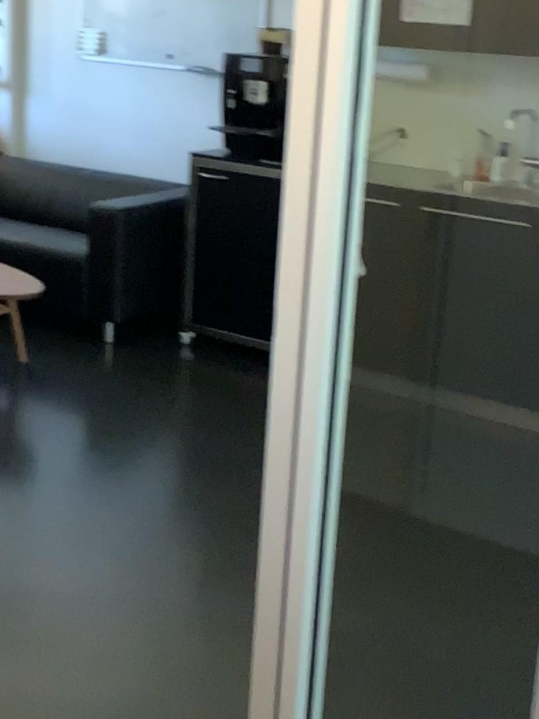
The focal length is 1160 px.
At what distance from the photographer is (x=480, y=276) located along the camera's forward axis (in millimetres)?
4520

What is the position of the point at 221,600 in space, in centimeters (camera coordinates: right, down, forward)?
(-13, 63, 312)

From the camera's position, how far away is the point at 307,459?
1.89m

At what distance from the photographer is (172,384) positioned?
4.81 m

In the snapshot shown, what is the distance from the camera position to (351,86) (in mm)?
1706

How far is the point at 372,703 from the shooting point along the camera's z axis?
2.74 m

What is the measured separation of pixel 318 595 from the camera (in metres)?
2.04

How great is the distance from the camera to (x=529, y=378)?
453cm

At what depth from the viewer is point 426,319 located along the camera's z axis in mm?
4639

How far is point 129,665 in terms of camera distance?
281 cm
